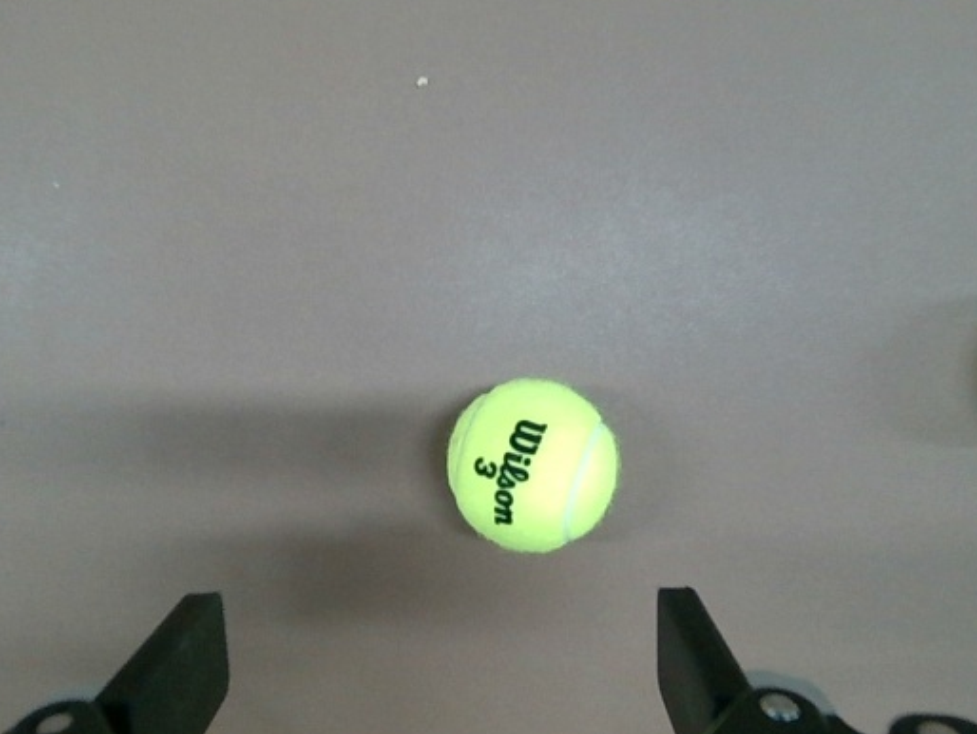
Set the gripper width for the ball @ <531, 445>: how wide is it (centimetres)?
6.5
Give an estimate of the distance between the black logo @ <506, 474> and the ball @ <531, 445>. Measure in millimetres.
14
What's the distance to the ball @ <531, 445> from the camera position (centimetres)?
27.2
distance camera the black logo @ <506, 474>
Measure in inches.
10.7
